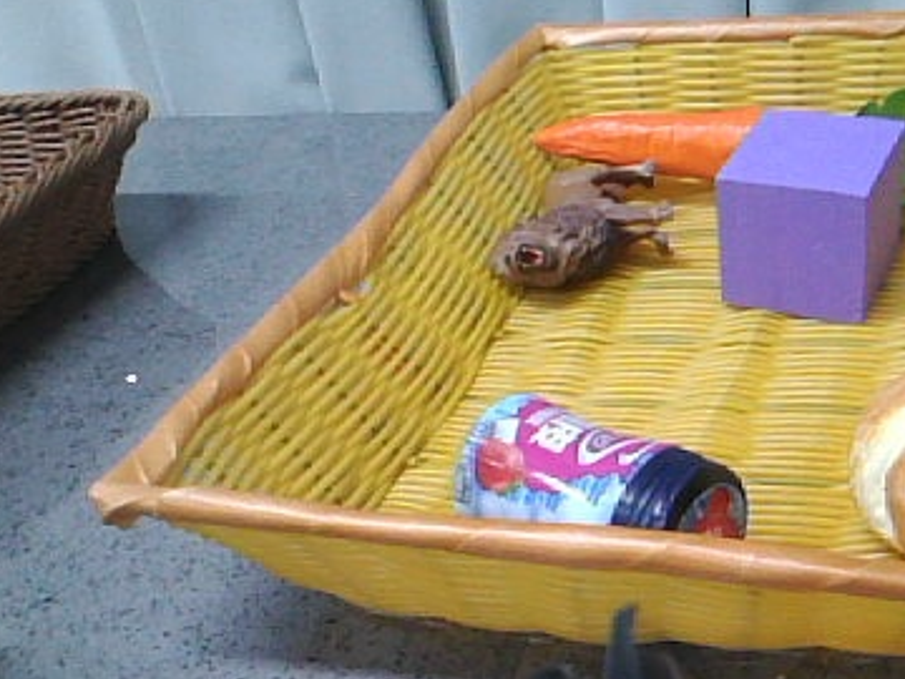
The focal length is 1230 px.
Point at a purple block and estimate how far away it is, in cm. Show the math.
Position in the image: (813, 184)
Opposite edges: (801, 312), (816, 112)
Apparent span = sqrt((816 - 801)**2 + (312 - 112)**2) = 201 px
Physical span ~ 8.1 cm
Depth = focal length * physical span / apparent span = 1230 * 8.1 / 201 = 49.6 cm
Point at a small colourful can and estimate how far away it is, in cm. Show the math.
Position in the image: (539, 466)
Opposite edges: (463, 452), (736, 473)
Apparent span = sqrt((736 - 463)**2 + (473 - 452)**2) = 274 px
Physical span ~ 8.2 cm
Depth = focal length * physical span / apparent span = 1230 * 8.2 / 274 = 36.8 cm
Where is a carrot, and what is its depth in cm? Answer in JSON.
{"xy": [690, 144], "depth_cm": 56.4}
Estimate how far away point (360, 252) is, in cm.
47.8
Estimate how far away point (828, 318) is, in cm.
49.7
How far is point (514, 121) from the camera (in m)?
0.580
